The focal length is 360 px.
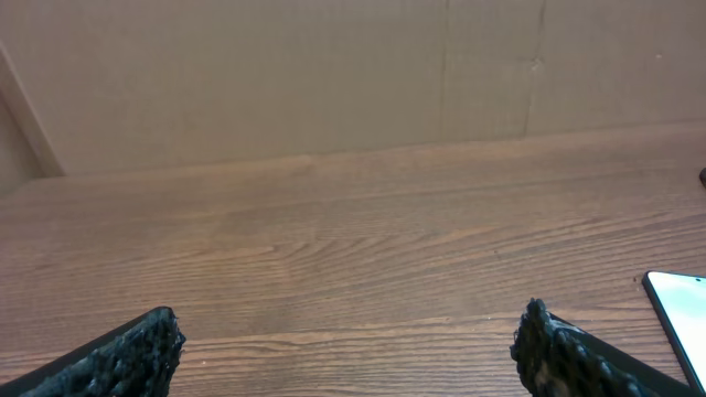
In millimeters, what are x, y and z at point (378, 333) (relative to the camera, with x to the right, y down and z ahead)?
(20, 109, 291)

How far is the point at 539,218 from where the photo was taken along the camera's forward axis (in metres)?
0.400

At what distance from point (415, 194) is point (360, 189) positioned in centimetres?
7.7

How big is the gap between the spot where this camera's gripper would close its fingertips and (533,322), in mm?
46

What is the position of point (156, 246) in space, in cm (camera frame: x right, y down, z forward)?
(-23.4, 5.5, 42.2)

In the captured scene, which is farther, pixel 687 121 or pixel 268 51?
pixel 687 121

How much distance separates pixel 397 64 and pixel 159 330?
20.67 inches

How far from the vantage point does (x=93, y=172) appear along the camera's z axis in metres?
0.606

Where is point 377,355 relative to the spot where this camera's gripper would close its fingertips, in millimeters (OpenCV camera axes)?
(19, 85, 178)

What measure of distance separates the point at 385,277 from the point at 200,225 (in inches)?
9.92

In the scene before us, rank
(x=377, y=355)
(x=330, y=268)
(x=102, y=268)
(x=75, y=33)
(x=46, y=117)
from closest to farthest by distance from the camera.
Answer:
(x=377, y=355) → (x=330, y=268) → (x=102, y=268) → (x=75, y=33) → (x=46, y=117)

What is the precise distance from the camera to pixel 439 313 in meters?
0.301

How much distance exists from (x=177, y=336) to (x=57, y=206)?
589mm

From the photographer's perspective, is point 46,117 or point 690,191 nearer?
point 690,191

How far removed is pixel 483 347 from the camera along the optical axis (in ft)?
0.888

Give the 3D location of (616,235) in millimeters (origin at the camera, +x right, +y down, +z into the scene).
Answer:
(270, 37, 365)

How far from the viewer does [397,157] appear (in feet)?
1.881

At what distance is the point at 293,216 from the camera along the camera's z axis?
44.9 centimetres

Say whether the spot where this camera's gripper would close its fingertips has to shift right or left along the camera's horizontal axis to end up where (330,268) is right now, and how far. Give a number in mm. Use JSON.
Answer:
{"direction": "left", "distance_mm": 23}

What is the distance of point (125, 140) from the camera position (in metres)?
0.580

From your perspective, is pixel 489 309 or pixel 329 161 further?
pixel 329 161

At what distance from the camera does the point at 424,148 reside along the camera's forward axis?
23.40 inches

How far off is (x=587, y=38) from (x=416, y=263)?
458mm

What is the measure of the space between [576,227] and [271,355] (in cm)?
33.2

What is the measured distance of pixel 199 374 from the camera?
0.272m

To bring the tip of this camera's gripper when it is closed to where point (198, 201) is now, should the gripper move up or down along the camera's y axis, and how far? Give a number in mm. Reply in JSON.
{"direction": "up", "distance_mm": 32}

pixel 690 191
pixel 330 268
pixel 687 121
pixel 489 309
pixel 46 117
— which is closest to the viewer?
pixel 489 309
